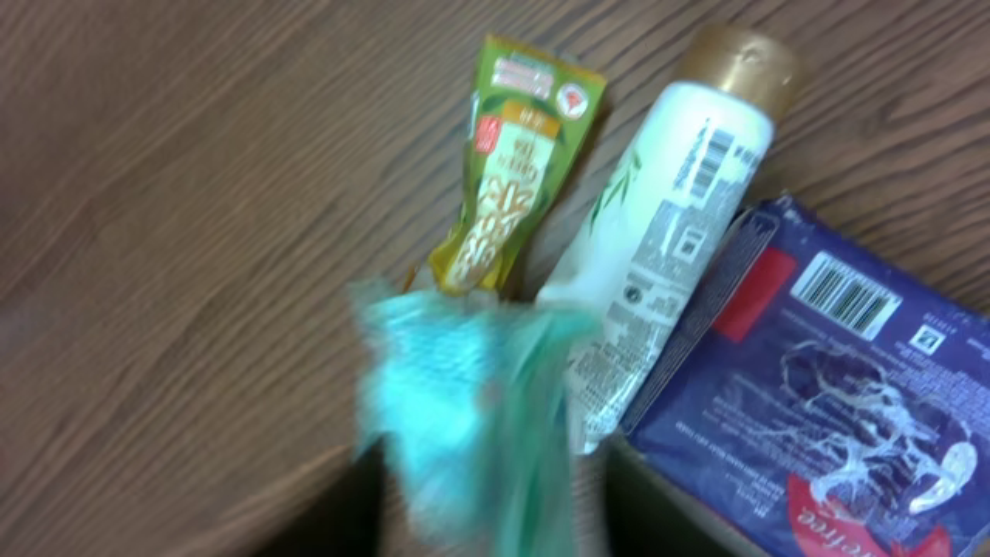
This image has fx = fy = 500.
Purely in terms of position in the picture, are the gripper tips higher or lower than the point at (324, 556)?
higher
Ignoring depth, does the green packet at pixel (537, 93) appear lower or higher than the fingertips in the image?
higher
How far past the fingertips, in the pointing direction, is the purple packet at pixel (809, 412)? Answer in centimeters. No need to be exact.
8 cm
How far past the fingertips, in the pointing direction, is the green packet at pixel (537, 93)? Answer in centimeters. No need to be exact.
14 cm
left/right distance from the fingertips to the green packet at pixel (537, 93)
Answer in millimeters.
right by 18 mm
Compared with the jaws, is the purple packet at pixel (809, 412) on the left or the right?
right
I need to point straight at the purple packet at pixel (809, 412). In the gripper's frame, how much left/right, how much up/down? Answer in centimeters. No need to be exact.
right by 12 cm, down by 5 cm
